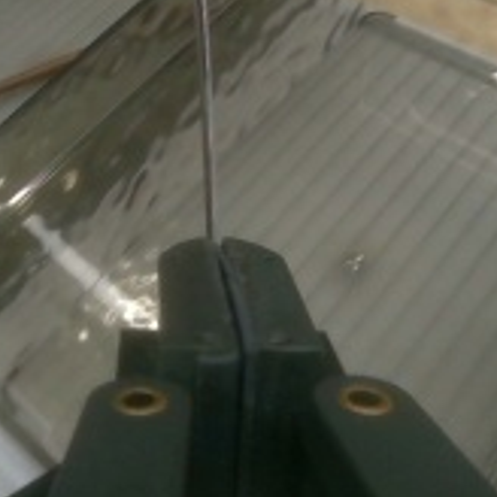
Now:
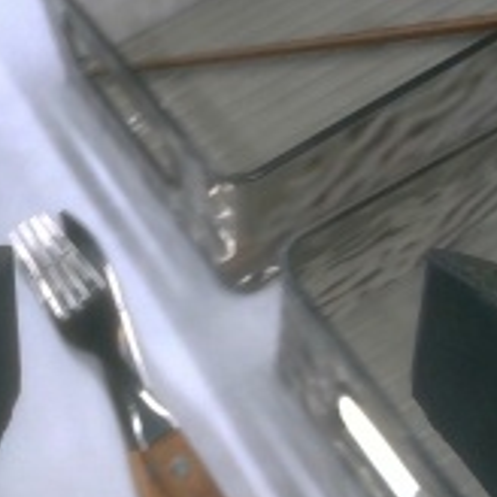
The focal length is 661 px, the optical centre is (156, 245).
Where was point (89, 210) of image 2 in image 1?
out of view
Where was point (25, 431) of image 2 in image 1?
out of view
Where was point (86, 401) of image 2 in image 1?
out of view
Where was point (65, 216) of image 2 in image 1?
out of view
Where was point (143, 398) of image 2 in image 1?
out of view
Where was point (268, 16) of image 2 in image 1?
out of view
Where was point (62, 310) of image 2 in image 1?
out of view
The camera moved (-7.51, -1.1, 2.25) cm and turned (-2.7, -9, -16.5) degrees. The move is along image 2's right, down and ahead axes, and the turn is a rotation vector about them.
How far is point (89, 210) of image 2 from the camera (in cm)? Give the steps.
In image 1: out of view, so can't triangulate
Depth ~ 28.0 cm
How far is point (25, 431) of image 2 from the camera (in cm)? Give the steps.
In image 1: out of view, so can't triangulate
Depth ~ 23.6 cm
